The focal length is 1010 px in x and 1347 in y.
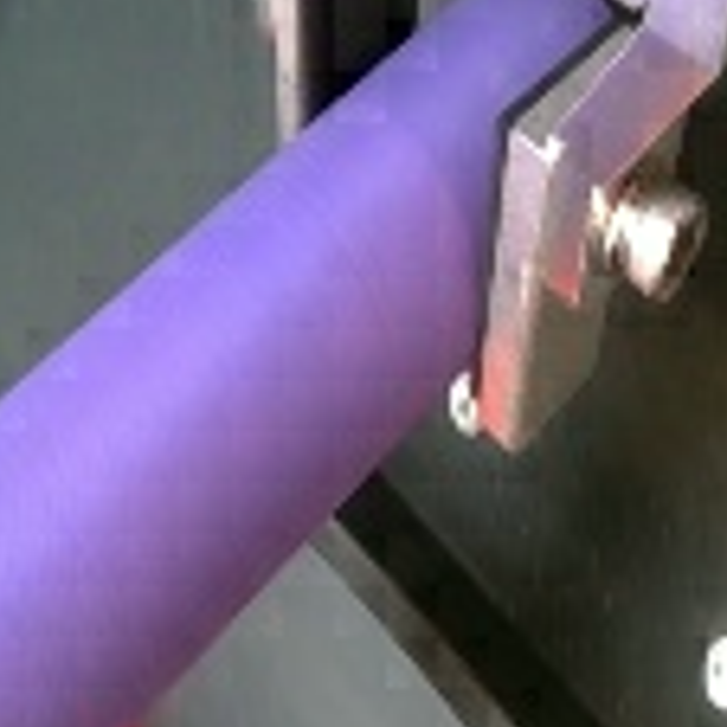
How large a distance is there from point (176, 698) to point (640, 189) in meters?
0.20

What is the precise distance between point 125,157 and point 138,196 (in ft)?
0.04

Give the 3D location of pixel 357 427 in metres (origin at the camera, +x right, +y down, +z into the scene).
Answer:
(-0.001, 0.007, 0.138)

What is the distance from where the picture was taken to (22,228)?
34.5 centimetres

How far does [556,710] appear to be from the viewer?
203mm

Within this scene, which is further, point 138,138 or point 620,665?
point 138,138

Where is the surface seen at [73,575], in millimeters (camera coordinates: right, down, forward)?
(-34, 19, 118)

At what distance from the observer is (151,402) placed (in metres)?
0.12

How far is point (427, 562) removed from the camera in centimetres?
22.2

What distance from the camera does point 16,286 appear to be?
1.125 ft

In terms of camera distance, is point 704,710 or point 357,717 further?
point 357,717

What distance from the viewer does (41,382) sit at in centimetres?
12.9

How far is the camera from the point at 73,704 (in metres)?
0.12

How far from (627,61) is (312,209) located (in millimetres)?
43

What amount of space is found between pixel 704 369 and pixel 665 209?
4.16 inches

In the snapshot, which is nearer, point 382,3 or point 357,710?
point 382,3

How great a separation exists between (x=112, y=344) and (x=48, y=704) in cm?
3.5

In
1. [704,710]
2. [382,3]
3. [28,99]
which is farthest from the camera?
[28,99]

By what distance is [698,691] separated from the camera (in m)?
0.21

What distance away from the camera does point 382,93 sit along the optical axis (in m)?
0.15

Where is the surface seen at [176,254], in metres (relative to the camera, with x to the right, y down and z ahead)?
(-0.026, -0.011, 0.140)

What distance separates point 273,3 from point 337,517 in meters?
0.08

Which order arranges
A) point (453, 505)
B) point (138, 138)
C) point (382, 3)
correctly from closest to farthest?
point (382, 3)
point (453, 505)
point (138, 138)
